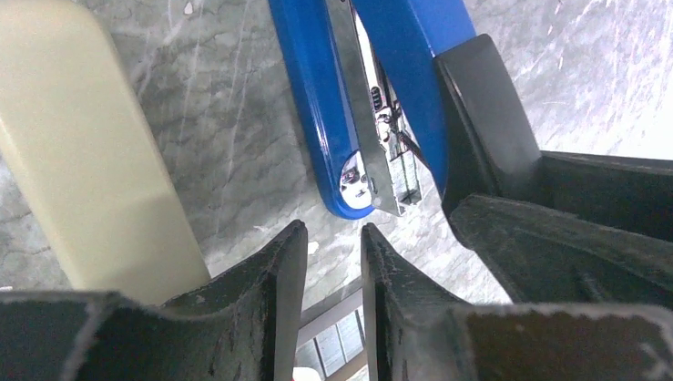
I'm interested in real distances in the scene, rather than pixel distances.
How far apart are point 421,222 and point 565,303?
0.135 m

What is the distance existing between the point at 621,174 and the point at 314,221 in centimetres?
11.9

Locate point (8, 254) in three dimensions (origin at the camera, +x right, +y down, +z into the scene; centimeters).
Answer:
(-9.7, 1.9, 11.8)

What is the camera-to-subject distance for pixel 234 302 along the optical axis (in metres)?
0.076

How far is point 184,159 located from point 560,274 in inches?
4.80

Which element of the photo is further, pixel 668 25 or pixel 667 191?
pixel 668 25

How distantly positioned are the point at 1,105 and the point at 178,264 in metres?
0.048

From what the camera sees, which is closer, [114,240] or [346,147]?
[114,240]

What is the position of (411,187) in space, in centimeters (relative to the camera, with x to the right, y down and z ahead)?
(3.1, -0.1, 16.3)

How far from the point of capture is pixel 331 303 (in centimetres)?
20.6

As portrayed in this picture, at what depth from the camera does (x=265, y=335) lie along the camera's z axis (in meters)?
0.079

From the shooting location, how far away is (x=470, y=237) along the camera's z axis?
0.114 m

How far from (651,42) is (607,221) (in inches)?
14.45

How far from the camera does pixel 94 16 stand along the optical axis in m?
0.085

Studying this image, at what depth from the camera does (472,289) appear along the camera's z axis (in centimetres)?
28.9

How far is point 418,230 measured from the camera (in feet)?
0.756

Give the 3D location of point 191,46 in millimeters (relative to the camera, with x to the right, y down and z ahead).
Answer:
(-48, -48, 131)

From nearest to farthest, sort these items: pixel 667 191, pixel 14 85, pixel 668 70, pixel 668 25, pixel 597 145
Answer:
pixel 14 85 < pixel 667 191 < pixel 597 145 < pixel 668 25 < pixel 668 70

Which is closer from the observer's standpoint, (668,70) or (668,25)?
(668,25)

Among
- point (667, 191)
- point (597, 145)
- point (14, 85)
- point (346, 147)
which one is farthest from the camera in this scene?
point (597, 145)

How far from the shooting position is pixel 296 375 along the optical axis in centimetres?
18.0

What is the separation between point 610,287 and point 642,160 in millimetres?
47

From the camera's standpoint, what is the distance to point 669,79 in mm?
426
